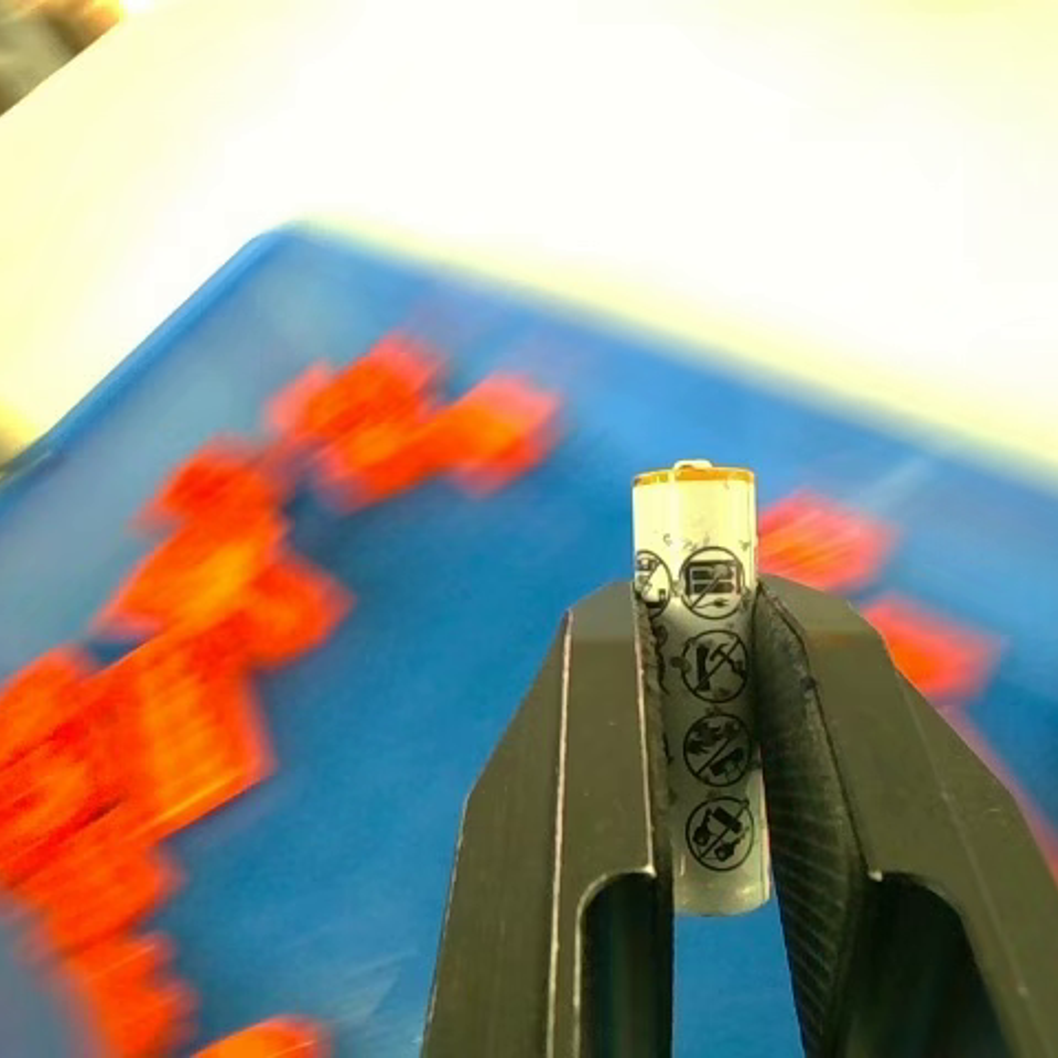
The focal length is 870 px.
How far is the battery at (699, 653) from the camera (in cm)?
9.3
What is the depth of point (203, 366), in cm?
34.0
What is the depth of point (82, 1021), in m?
0.211
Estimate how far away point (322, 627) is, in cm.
25.9
